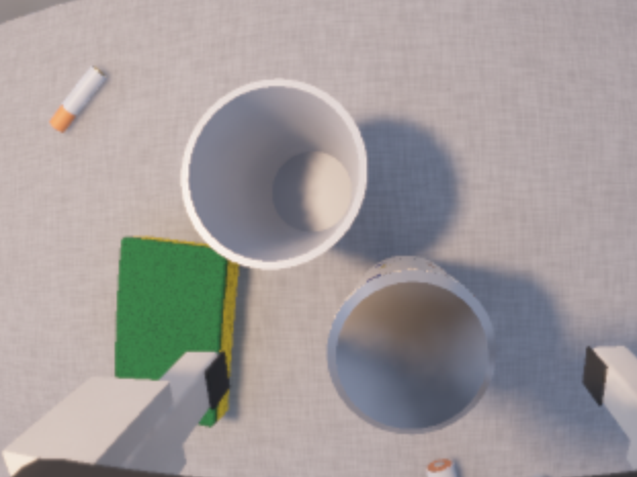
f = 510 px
point-to-point distance the sponge seen at (173, 308)–point (633, 58) (centimeters) = 33.7
point (625, 187) camera depth (centimeters) = 28.3
farther one between the can seen at (410, 349) and the sponge seen at (173, 308) = sponge
